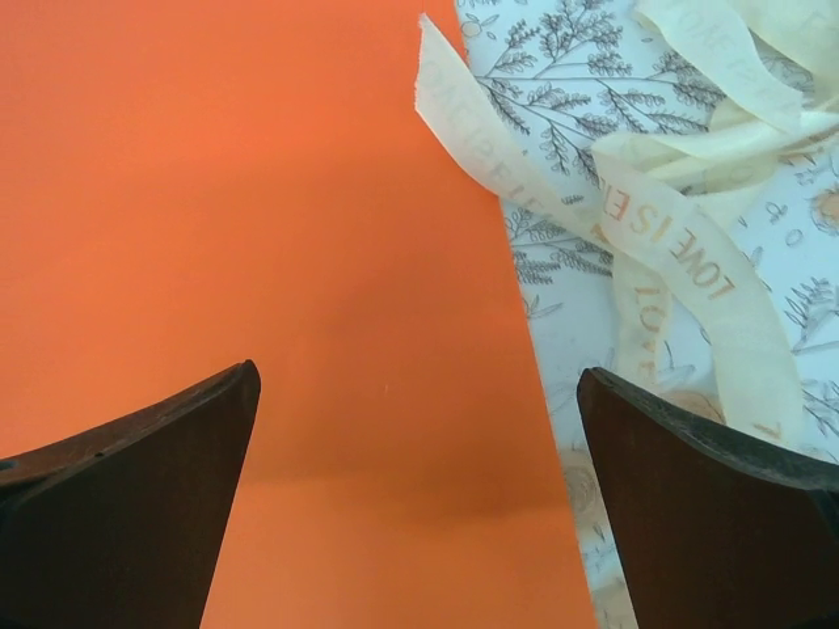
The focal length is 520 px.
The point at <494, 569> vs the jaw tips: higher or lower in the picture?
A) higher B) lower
B) lower
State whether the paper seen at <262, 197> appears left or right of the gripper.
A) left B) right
A) left
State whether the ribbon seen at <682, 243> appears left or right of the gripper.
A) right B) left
A) right
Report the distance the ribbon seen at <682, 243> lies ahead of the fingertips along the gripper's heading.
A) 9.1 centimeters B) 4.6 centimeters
B) 4.6 centimeters
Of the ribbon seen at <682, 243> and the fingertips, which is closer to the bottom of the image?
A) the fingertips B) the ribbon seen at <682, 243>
A) the fingertips
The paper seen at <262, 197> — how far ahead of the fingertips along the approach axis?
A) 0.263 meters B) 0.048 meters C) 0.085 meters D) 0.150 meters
C) 0.085 meters
